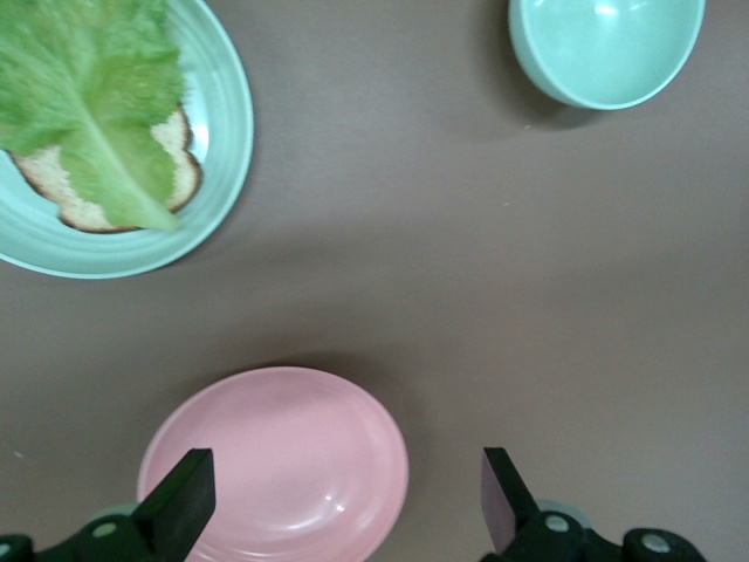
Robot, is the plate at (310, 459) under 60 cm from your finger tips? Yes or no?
yes
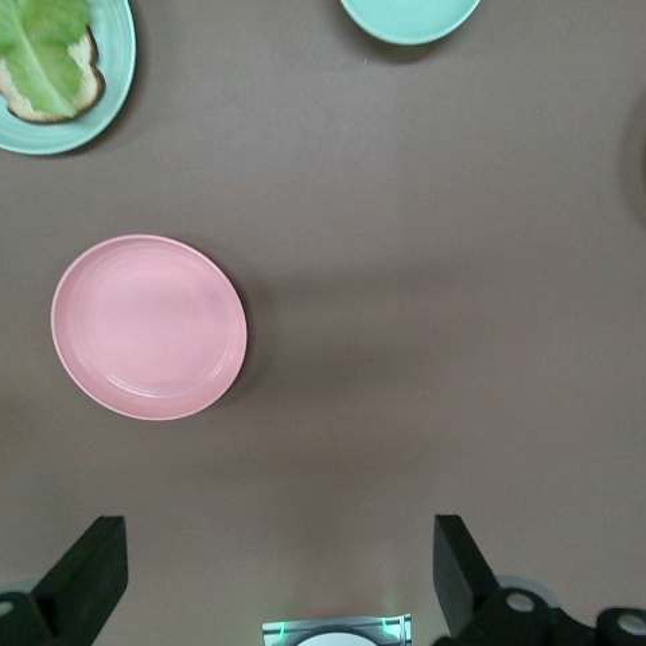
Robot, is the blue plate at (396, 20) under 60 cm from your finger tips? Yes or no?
yes
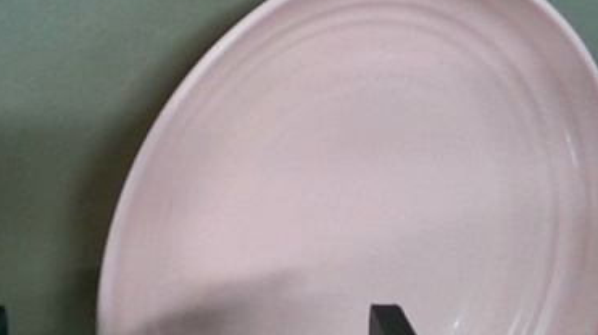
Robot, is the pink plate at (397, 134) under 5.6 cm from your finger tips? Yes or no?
no
